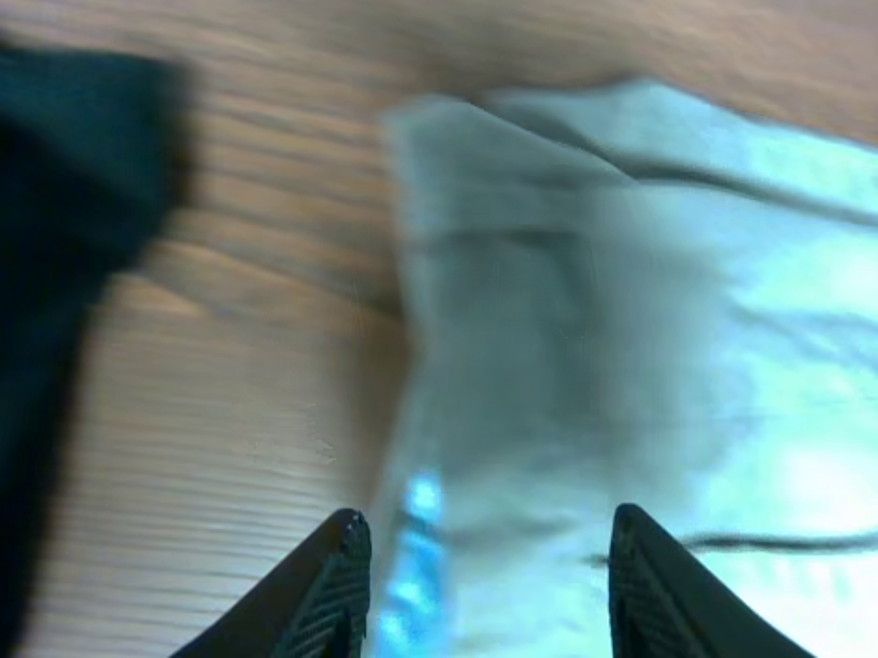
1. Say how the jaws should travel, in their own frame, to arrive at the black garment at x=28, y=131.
11.3 cm left; 4.9 cm up; 8.7 cm forward
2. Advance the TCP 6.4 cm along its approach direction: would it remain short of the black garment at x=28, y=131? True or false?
True
